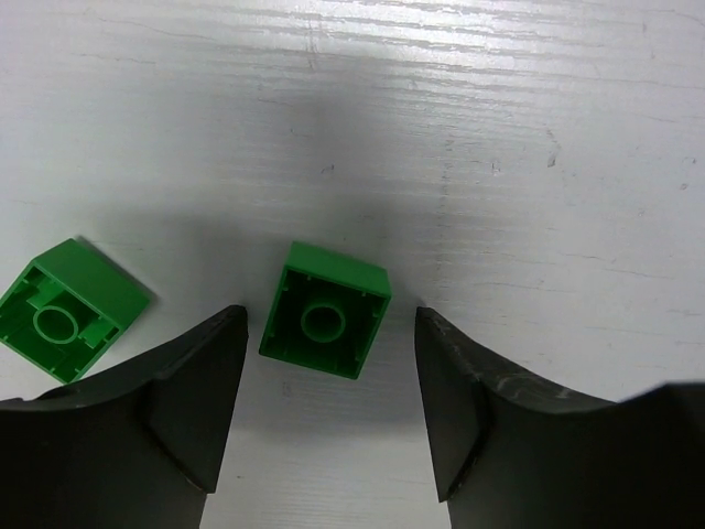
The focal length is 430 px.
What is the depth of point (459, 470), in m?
0.091
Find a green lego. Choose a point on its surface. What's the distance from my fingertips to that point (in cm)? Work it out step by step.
Where the fingertips would meet: at (328, 317), depth ≈ 14.9 cm
Green lego: at (69, 305), depth ≈ 12.9 cm
Forward = object depth − fingertip depth = 12.9 − 14.9 = -2.0 cm
Right of the fingertips ≈ -7.7 cm
Down from the fingertips ≈ -0.6 cm
Distance = √(forward² + right² + down²) = √((-2.0)² + (-7.7)² + (-0.6)²) = 8.0 cm
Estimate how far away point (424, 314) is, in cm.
13.2
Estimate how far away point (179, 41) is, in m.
0.119
